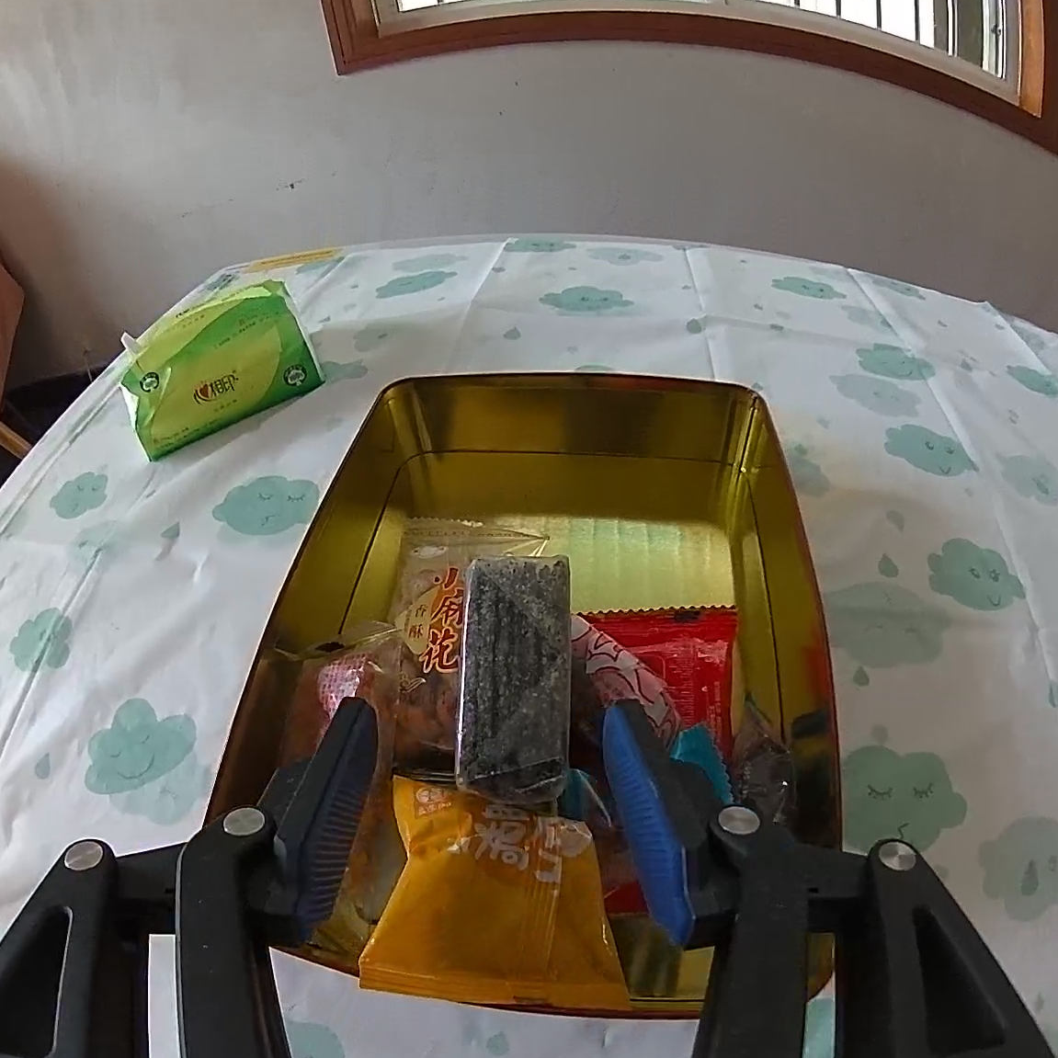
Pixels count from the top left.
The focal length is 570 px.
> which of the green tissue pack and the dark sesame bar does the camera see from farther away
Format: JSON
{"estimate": "green tissue pack"}
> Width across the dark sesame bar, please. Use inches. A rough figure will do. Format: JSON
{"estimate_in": 1}
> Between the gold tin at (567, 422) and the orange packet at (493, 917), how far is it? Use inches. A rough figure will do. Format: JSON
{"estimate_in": 8}
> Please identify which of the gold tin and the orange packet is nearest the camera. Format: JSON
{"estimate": "orange packet"}
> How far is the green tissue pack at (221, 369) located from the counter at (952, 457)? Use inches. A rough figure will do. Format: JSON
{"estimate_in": 18}
